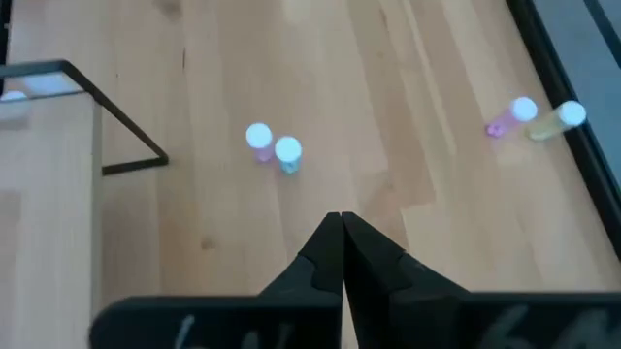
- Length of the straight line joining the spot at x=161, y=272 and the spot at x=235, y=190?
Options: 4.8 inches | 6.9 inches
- 4.8 inches
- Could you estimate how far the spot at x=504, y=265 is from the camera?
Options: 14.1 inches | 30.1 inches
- 14.1 inches
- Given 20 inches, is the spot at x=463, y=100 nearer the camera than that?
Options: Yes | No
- Yes
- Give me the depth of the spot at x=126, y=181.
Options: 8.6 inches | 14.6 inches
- 14.6 inches
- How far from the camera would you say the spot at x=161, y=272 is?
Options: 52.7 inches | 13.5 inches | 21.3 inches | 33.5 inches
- 13.5 inches
